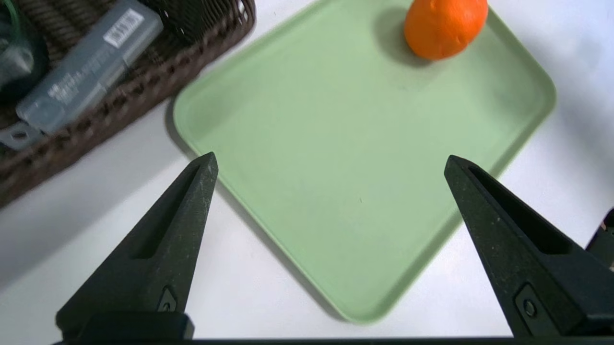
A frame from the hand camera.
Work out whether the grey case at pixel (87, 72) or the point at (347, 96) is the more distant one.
The point at (347, 96)
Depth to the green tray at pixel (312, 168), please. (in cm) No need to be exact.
29 cm
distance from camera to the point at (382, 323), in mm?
284 mm
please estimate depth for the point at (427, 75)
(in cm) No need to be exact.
35 cm
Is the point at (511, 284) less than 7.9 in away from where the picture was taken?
Yep
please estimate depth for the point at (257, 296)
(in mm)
262 mm
